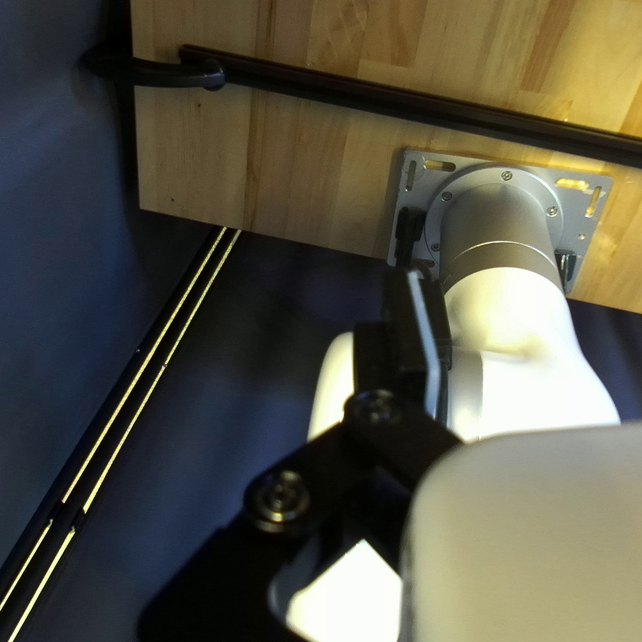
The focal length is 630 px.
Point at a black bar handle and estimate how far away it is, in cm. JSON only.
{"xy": [112, 65], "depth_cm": 51.9}
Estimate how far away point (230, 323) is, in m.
0.890
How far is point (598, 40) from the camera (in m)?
0.489
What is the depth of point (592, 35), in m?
0.488
